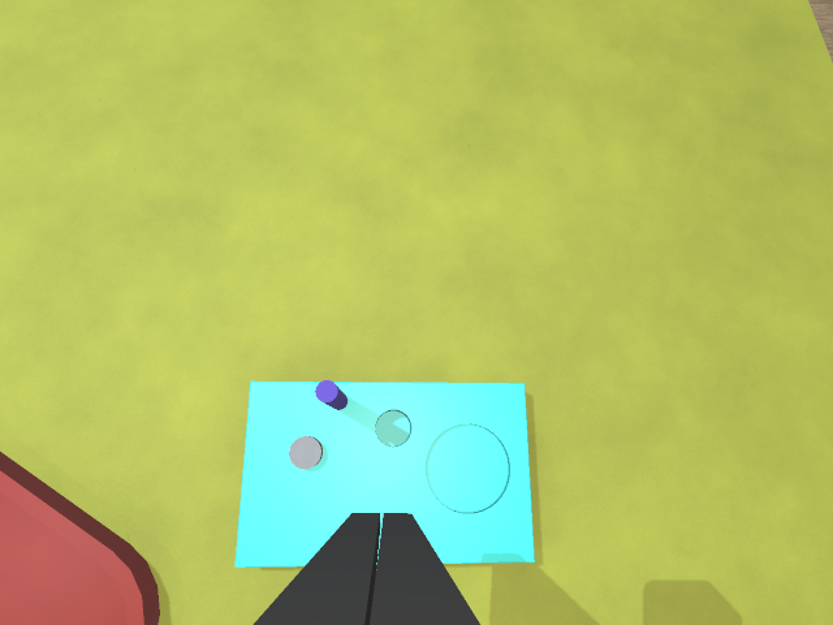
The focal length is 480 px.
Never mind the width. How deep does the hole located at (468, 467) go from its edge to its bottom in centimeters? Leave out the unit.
0.4

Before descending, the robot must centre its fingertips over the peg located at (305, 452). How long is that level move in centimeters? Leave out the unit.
3.8

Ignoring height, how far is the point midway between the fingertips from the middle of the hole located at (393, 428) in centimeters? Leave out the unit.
2.5

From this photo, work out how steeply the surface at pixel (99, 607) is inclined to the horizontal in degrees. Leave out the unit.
0

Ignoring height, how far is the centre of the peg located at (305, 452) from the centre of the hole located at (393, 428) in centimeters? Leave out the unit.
4.3

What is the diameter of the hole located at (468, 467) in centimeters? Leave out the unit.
4.2

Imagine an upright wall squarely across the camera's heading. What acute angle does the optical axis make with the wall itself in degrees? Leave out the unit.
15

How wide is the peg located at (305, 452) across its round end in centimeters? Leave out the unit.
1.5

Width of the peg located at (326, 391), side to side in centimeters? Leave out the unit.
0.9

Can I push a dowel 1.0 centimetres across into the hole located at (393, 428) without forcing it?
yes

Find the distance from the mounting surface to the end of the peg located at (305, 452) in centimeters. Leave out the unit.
0.6

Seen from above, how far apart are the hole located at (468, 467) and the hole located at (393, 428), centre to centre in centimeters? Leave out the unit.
4.1

